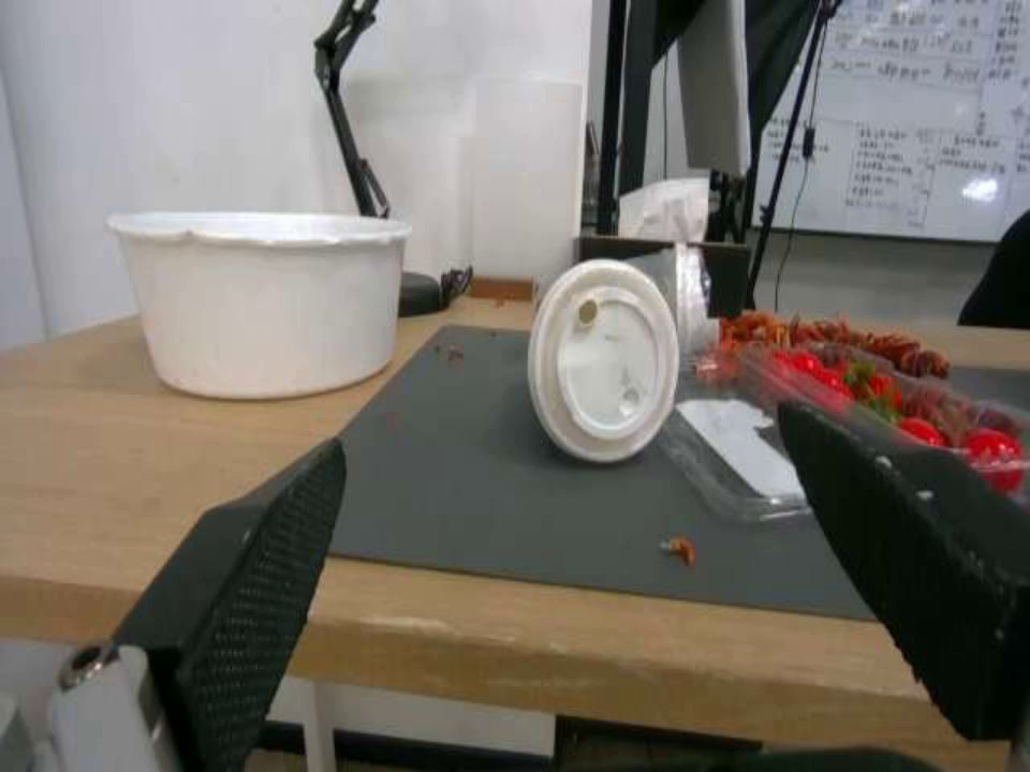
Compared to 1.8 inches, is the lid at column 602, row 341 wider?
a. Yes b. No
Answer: a
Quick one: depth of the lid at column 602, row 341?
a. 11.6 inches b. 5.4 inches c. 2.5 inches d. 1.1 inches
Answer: a
